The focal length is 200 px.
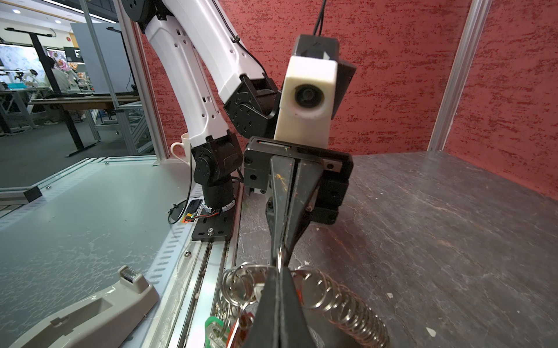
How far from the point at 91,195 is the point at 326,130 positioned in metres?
0.60

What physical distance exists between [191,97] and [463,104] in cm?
85.2

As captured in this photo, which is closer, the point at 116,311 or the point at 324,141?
the point at 324,141

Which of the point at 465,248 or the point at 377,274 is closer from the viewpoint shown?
the point at 377,274

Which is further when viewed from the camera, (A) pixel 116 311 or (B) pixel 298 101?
(A) pixel 116 311

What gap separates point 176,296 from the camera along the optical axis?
0.27 m

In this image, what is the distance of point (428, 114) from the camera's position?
2.367 ft

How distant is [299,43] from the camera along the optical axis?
0.13m

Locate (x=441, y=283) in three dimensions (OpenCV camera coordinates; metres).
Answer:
(0.232, 0.151, 0.274)

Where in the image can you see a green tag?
(215, 325)

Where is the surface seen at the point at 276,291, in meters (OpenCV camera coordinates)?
(0.000, 0.045, 0.078)

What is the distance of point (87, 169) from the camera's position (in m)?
0.63

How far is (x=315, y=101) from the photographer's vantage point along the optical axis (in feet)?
0.43

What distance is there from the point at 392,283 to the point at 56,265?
512mm

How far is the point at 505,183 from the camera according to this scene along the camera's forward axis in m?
0.51

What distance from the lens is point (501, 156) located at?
0.56 metres

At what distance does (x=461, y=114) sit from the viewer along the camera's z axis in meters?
0.67

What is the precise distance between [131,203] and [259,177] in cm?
42.0
